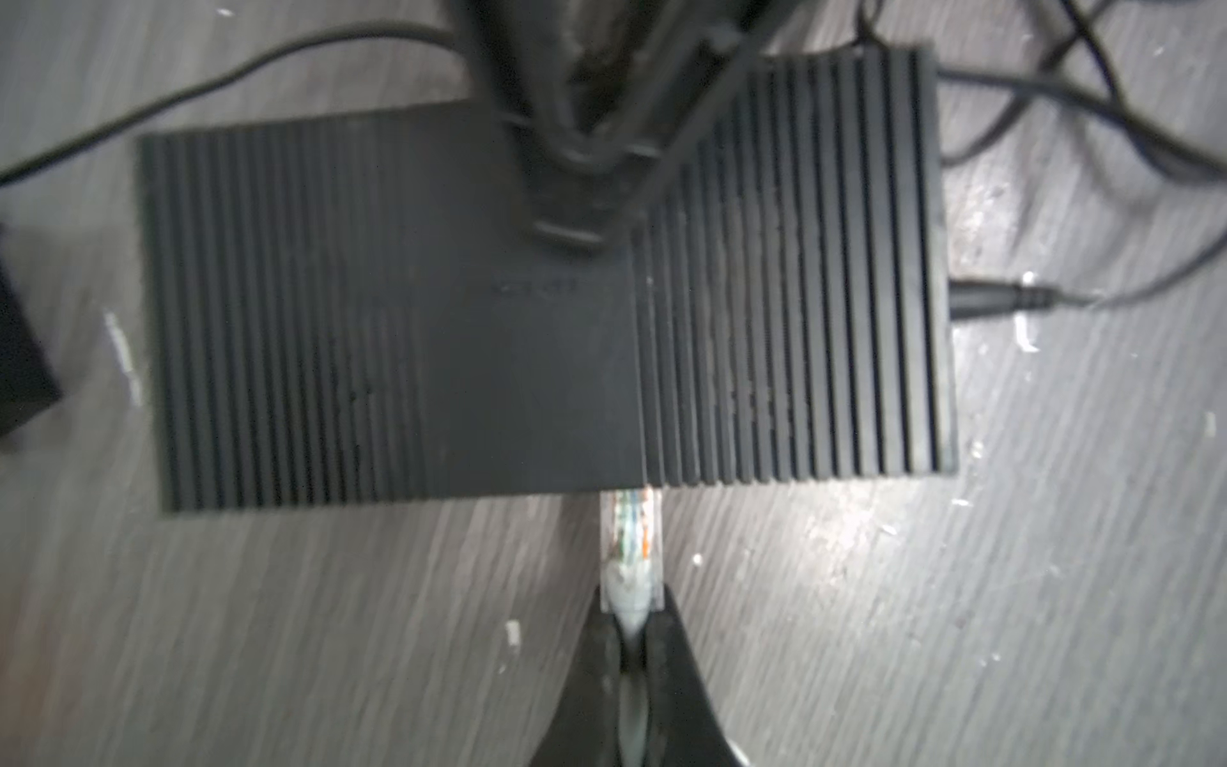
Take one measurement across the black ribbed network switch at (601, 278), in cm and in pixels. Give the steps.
Physical size: about 14.7 cm
Edge pixels: (150, 306), (946, 258)
Apparent size = sqrt((946 - 150)^2 + (306 - 258)^2) = 797 px
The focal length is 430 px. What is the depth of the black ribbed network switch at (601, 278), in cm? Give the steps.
Depth = focal length * physical size / apparent size = 430 * 14.7 / 797 = 7.9 cm
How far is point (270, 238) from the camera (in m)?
0.082
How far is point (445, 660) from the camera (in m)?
0.104
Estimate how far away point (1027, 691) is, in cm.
9.6
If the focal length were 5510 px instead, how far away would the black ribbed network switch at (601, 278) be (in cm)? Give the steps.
Depth = focal length * physical size / apparent size = 5510 * 14.7 / 797 = 101.6 cm
